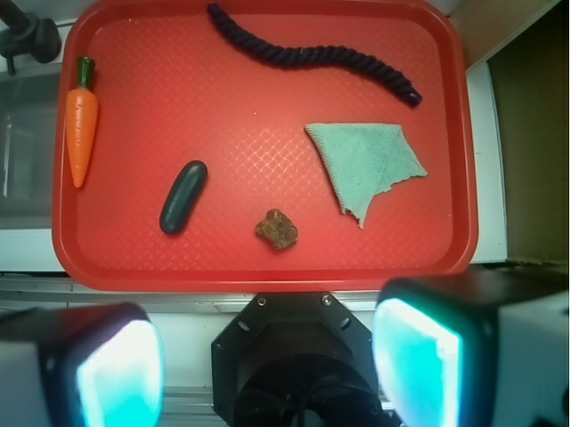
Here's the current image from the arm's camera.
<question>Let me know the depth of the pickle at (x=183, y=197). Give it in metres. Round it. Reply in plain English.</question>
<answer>About 0.27 meters.</answer>
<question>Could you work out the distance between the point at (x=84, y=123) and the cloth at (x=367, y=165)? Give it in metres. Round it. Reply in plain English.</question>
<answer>Roughly 0.27 meters in a straight line.</answer>
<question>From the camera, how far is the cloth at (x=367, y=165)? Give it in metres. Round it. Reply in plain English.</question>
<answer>Around 0.29 meters.</answer>
